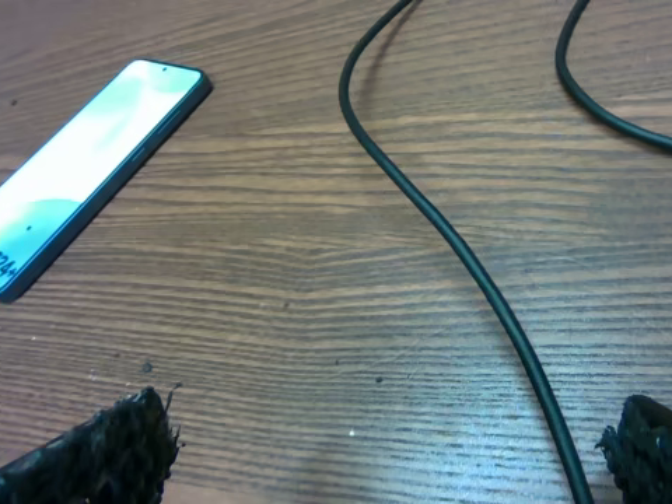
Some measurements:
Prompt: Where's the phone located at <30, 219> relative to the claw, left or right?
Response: left

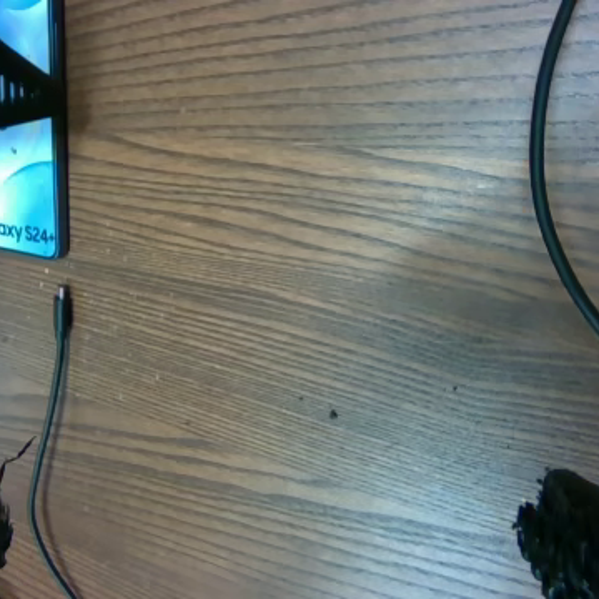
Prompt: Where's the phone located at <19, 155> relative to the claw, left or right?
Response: left

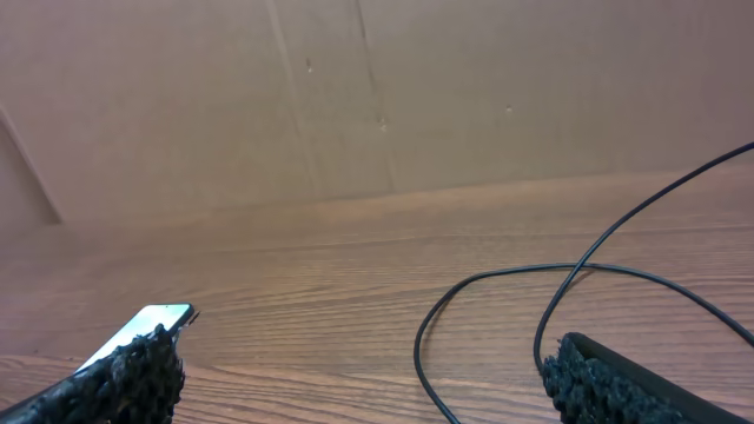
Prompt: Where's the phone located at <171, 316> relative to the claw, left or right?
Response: left

